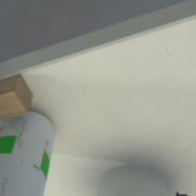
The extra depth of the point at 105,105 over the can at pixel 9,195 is 6 cm.
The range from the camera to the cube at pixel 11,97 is 26 cm.
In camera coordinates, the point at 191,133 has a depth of 31 cm.
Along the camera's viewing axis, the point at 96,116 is 30 cm out.
